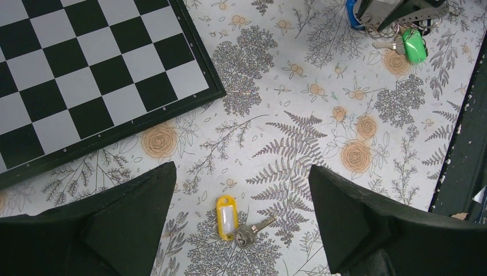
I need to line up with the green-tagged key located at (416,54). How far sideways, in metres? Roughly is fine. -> Right 0.23 m
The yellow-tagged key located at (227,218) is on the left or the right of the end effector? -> Left
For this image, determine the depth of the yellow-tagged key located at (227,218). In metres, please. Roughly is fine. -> 0.27 m
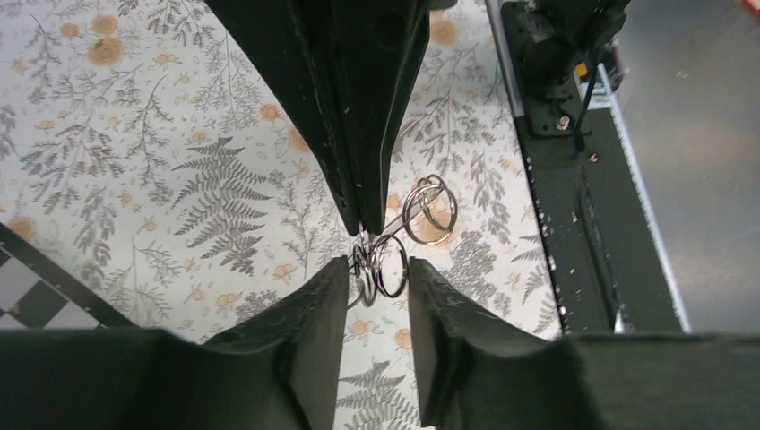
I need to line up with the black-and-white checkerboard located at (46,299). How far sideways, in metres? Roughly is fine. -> Left 0.29 m
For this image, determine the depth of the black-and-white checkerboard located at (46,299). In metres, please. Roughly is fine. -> 0.34 m
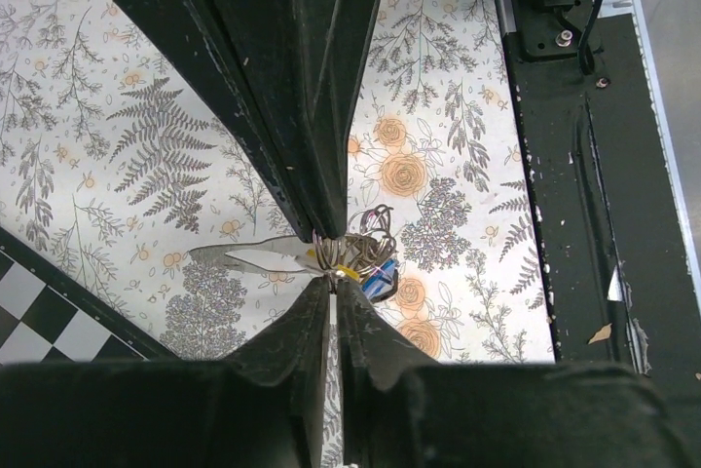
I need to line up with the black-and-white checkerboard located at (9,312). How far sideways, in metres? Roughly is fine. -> Left 0.28 m
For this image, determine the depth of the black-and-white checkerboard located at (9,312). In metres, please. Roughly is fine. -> 0.35 m
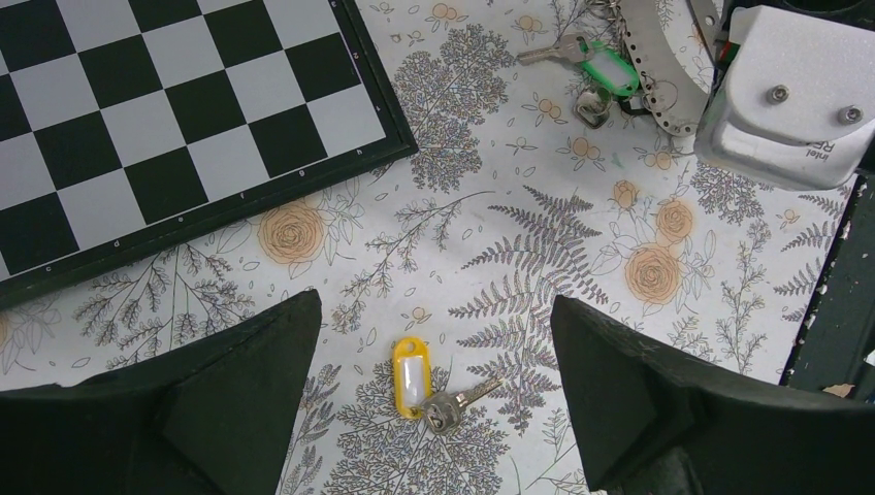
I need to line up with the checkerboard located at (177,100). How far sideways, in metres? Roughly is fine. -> Left 0.15 m
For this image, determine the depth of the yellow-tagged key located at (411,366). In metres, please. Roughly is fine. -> 0.27 m
